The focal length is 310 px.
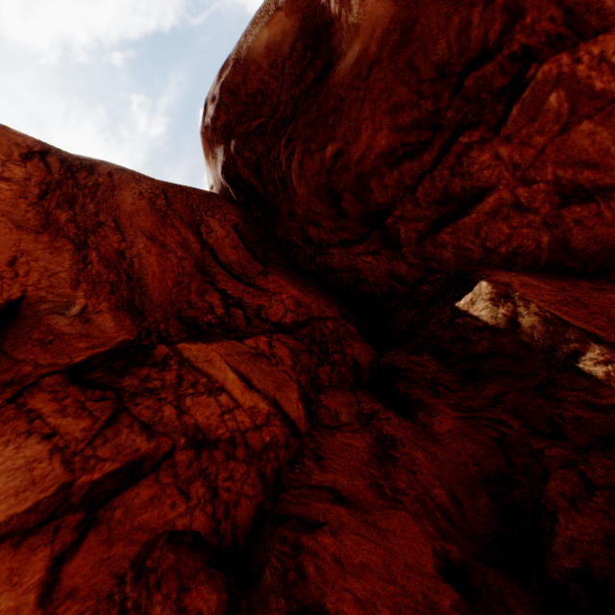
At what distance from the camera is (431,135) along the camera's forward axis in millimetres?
7180

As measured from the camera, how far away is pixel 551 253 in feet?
24.3

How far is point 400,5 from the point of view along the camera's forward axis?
6949 mm

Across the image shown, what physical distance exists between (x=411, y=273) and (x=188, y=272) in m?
6.41

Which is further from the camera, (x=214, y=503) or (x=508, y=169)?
(x=508, y=169)

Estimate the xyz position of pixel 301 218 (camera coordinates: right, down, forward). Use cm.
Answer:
(-21, -305, 1055)

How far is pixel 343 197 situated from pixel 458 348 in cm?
527

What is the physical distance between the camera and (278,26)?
9.50m

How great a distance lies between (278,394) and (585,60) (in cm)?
822

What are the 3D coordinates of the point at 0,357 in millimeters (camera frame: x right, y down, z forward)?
(-5000, 822, 5008)

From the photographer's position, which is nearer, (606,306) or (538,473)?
(538,473)

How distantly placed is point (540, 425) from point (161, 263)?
838 centimetres

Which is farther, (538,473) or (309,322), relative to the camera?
(309,322)

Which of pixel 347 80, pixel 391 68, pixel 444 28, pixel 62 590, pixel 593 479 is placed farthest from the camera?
pixel 347 80

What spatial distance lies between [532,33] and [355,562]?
8872 mm

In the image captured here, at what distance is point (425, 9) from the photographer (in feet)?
21.8

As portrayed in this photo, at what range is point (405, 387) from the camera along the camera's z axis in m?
7.09

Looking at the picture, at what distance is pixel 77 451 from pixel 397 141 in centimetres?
885

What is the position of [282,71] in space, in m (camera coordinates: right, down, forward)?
(-0.79, -7.62, 9.93)

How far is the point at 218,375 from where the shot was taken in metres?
5.74

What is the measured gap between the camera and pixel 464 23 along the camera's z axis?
6207 millimetres

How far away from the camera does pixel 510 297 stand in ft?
20.0

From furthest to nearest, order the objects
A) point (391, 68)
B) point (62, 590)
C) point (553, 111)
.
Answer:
point (391, 68) → point (553, 111) → point (62, 590)
